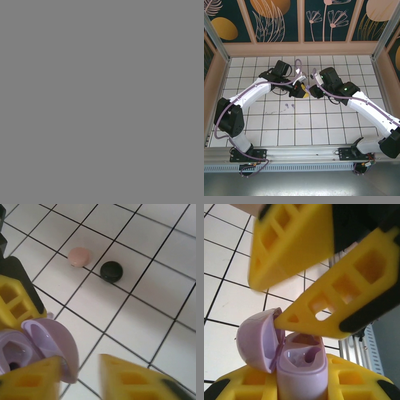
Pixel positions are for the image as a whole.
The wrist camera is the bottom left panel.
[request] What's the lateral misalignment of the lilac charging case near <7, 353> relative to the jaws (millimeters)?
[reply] Seen from the wrist camera, the lilac charging case near <7, 353> is offset from the fingertips by 38 mm left.
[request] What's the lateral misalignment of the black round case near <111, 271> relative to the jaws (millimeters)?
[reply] Seen from the wrist camera, the black round case near <111, 271> is offset from the fingertips by 72 mm right.
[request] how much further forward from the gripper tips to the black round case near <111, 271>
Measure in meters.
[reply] Along the gripper's pointing direction, the black round case near <111, 271> lies ahead of the fingertips by 0.267 m.
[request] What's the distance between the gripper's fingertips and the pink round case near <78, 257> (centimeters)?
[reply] The distance from the fingertips to the pink round case near <78, 257> is 30.1 cm.
